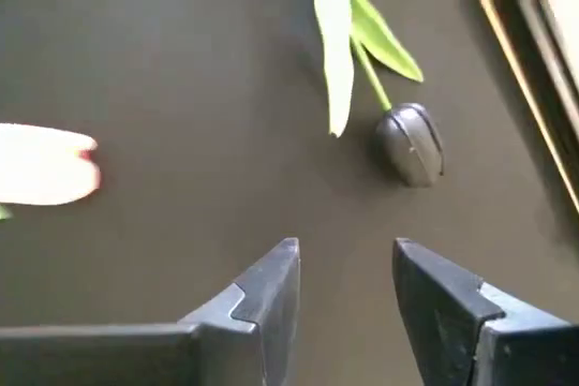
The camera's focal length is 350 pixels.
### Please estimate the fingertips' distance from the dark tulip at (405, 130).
3.7 inches

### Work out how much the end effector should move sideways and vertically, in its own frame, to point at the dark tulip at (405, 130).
right by 1.3 inches, up by 0.9 inches

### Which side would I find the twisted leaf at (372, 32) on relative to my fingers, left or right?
right

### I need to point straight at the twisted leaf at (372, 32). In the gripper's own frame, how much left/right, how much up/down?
right by 0.7 inches, up by 2.8 inches

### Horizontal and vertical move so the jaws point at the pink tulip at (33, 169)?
left by 5.5 inches, up by 0.5 inches

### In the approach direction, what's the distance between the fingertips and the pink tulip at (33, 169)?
2.1 inches

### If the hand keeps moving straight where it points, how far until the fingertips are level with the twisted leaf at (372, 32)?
4.5 inches

